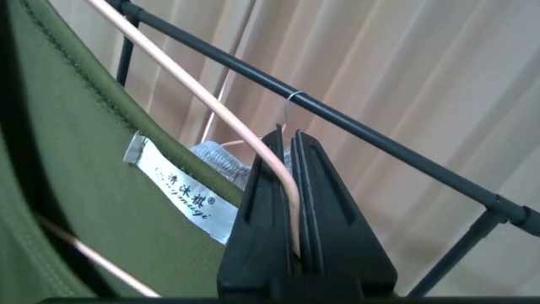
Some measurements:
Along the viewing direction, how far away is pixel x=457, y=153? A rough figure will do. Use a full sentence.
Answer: The depth of pixel x=457, y=153 is 59 cm.
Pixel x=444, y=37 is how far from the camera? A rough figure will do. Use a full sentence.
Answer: The depth of pixel x=444, y=37 is 51 cm.
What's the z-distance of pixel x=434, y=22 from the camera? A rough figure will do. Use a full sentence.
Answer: The distance from the camera to pixel x=434, y=22 is 50 cm.
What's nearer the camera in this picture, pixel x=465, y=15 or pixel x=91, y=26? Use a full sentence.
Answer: Of pixel x=465, y=15 and pixel x=91, y=26, the camera is closer to pixel x=465, y=15.
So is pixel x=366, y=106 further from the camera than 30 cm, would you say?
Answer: yes
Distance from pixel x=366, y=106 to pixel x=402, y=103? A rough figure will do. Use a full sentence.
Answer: The real-world distance between pixel x=402, y=103 and pixel x=366, y=106 is approximately 7 cm.
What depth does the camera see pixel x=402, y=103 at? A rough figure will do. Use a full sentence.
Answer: The picture puts pixel x=402, y=103 at a depth of 58 cm.
